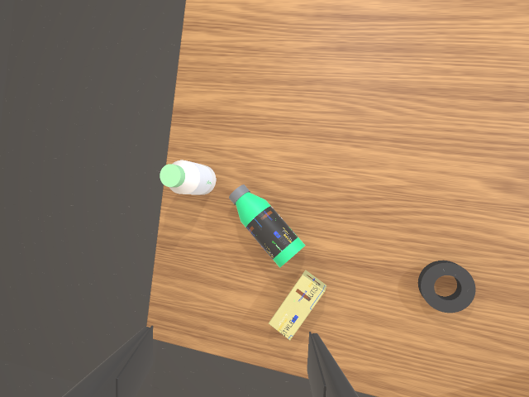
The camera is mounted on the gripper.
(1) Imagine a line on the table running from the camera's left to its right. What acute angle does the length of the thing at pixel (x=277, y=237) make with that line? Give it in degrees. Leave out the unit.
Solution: 48
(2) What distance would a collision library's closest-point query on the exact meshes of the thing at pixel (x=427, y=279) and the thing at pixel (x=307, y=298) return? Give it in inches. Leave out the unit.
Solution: 4.8
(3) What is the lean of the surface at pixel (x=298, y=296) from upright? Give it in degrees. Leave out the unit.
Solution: 90
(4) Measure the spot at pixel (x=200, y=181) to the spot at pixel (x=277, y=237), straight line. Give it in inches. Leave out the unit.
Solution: 5.2
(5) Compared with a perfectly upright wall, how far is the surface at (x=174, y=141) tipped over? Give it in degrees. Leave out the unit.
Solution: 90
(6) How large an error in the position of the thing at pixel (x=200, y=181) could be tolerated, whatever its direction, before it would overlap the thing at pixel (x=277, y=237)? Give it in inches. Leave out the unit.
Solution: 1.5
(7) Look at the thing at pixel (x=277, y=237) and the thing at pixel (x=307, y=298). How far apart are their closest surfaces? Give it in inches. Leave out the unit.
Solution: 1.0
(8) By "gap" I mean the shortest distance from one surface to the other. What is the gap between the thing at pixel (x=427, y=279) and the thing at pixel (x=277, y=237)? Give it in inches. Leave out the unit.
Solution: 6.2
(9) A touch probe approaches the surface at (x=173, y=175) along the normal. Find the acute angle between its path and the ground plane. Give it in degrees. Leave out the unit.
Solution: 90
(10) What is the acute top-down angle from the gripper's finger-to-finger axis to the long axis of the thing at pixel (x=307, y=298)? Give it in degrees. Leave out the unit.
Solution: 58
